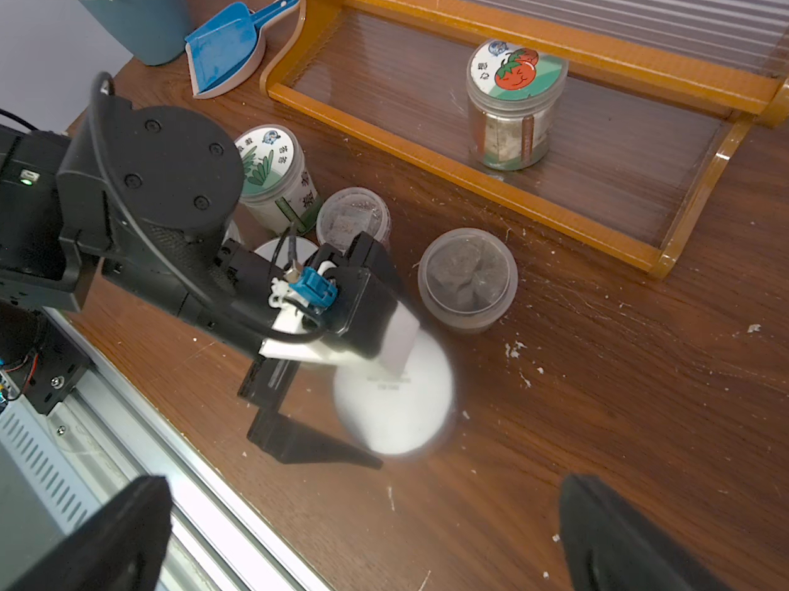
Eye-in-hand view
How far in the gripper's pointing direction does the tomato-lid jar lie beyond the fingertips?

About 0.314 m.

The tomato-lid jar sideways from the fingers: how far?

Right: 0.148 m.

